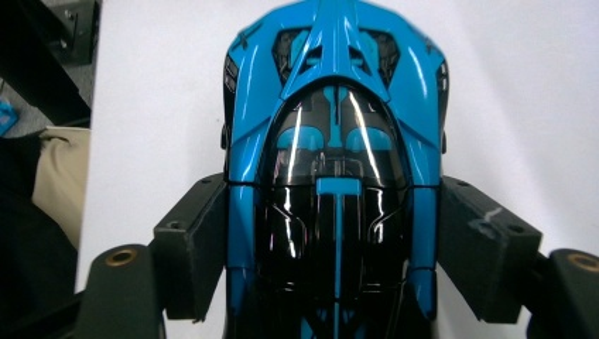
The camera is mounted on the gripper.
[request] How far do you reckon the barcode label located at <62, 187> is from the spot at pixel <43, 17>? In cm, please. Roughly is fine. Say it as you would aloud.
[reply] barcode label not visible
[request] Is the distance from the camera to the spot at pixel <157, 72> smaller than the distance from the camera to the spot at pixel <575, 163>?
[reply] nope
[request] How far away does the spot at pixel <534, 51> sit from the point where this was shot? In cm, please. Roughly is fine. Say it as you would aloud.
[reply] sixteen centimetres
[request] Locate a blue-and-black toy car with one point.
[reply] <332, 170>
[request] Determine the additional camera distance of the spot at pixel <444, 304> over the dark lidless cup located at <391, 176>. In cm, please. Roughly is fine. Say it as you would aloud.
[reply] not found
